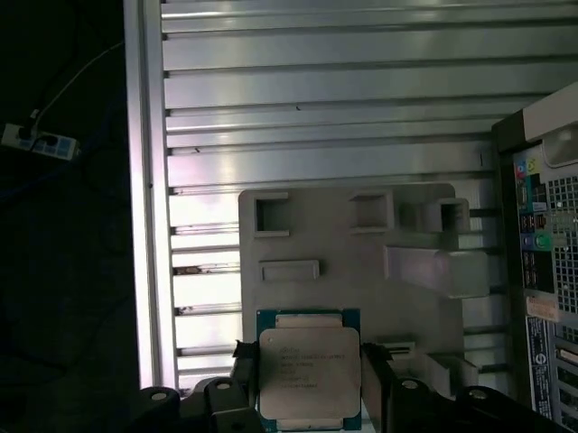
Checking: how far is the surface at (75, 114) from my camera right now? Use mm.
About 1163 millimetres.
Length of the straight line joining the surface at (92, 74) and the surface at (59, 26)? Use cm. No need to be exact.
About 21 centimetres.
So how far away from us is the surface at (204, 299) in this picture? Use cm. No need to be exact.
About 35 centimetres.
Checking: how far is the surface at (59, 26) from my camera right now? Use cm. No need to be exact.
About 118 centimetres.
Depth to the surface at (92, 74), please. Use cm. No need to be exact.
About 117 centimetres.
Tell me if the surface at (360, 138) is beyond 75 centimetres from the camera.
No.
